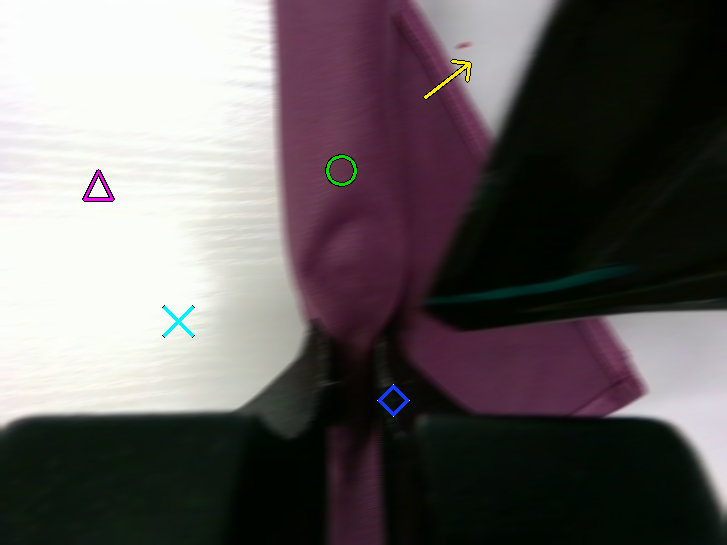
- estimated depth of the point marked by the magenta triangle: 13 cm
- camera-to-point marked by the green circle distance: 12 cm
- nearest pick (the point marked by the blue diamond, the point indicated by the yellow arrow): The point marked by the blue diamond
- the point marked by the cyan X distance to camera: 15 cm
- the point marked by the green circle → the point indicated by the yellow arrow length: 7 cm
